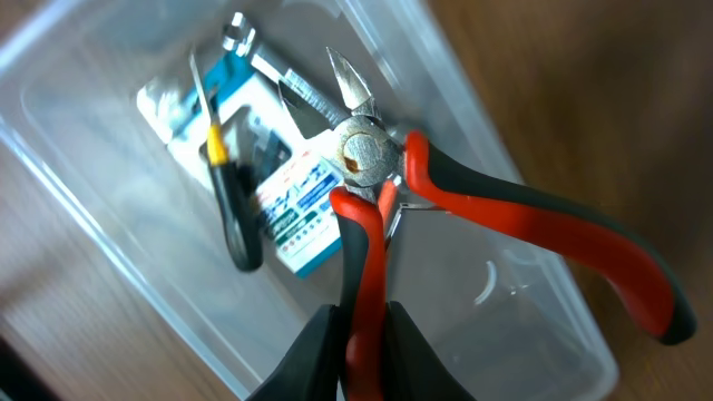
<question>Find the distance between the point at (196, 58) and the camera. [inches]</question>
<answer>9.6 in</answer>
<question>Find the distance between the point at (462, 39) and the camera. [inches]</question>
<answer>9.7 in</answer>
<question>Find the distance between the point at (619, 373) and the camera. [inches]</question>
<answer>12.9 in</answer>
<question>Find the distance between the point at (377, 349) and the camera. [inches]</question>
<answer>3.3 in</answer>
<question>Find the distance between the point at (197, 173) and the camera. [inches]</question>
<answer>9.5 in</answer>
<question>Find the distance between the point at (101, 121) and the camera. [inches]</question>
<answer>9.9 in</answer>
